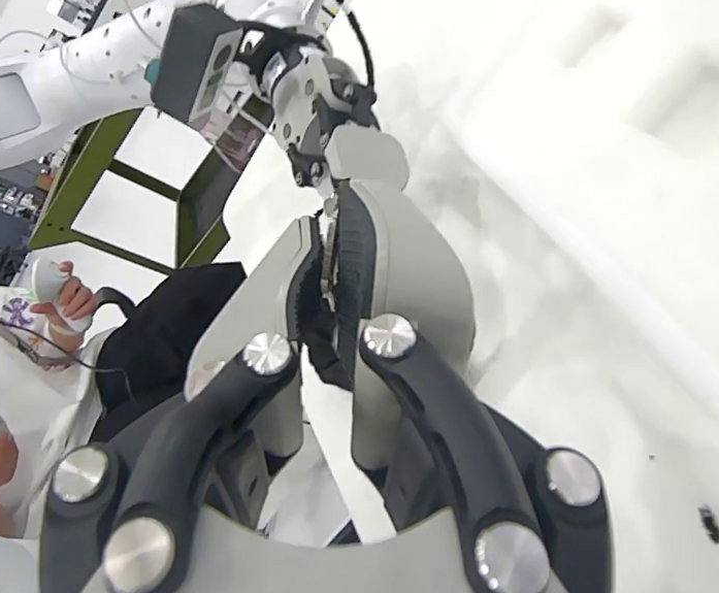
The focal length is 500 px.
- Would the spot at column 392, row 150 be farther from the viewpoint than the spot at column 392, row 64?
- No
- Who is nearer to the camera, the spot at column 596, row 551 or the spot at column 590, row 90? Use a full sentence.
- Between the spot at column 596, row 551 and the spot at column 590, row 90, the one that comes first in depth is the spot at column 596, row 551.
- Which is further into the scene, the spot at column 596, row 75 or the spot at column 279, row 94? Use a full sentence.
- Looking at the spot at column 596, row 75 and the spot at column 279, row 94, the one further back is the spot at column 279, row 94.
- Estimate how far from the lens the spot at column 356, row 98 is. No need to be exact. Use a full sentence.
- In this image, the depth of the spot at column 356, row 98 is roughly 305 millimeters.
